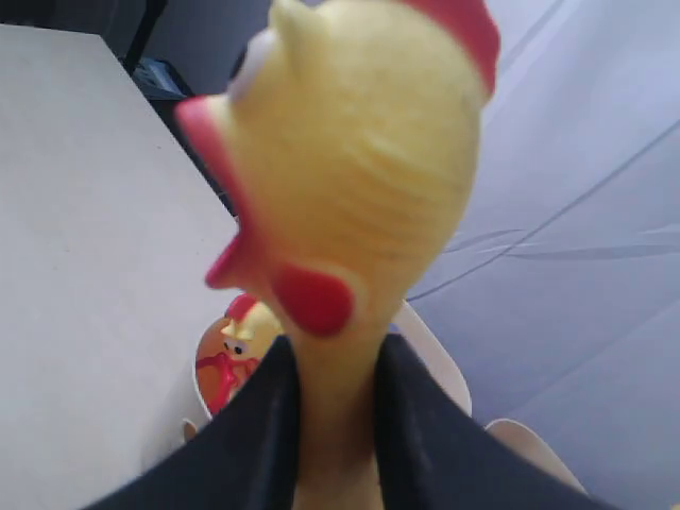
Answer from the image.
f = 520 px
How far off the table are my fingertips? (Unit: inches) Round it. approx. 14 inches
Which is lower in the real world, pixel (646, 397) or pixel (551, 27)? pixel (646, 397)
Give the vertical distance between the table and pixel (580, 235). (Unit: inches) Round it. approx. 10 inches
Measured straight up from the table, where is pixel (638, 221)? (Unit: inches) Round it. approx. 12 inches
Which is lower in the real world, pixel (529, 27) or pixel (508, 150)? pixel (508, 150)
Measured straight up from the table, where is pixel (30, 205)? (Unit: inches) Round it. approx. 0 inches
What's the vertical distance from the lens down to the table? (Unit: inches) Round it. approx. 18 inches
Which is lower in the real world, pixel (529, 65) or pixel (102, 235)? pixel (102, 235)
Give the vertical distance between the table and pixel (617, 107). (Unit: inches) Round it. approx. 15 inches
